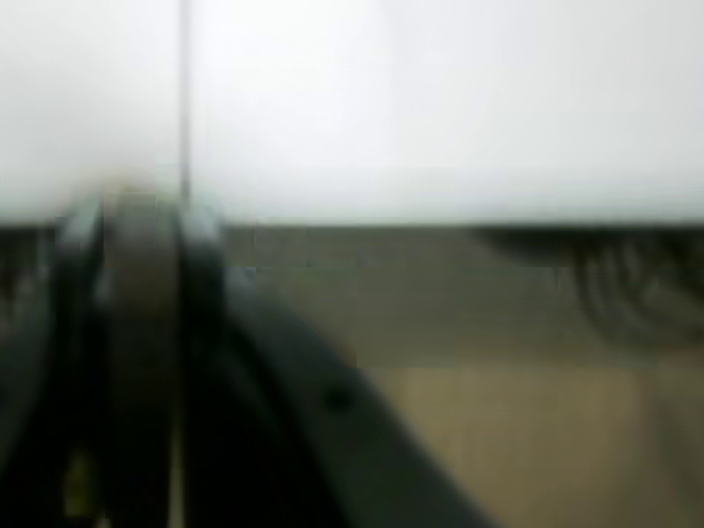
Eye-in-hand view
What's the distance to the spot at pixel (654, 60) from the camera position? I need it in cm. Leave out the unit.
19.5
What's the distance to the spot at pixel (596, 209) from the camera position? I need it in cm. Leave out the unit.
20.1
What's the distance to the spot at pixel (542, 76) from the camera position? I need it in cm. Leave out the unit.
19.3
What's the distance to the spot at pixel (181, 143) from the camera position? I need it in cm. Leave out the unit.
18.7
What's the distance to the spot at pixel (324, 212) from the camera position? I need it in cm. Leave out the unit.
19.4
What's the distance to the spot at pixel (104, 21) from the camera position? I need it in cm. Leave out the unit.
17.9
Let me check the distance from the spot at pixel (181, 143) to the spot at pixel (654, 60). I need it in cm. Leave out the unit.
9.7
